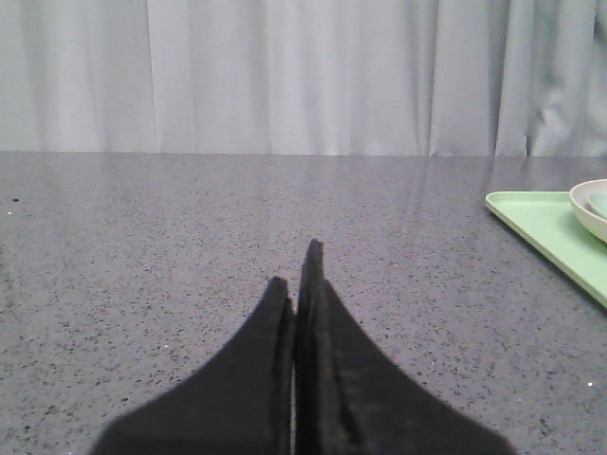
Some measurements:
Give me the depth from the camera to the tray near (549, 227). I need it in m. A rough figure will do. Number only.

0.45

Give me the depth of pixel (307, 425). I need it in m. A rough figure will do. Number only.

0.08

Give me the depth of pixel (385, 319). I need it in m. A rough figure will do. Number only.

0.30

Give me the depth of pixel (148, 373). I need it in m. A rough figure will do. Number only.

0.25

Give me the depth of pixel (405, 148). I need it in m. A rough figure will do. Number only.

0.76

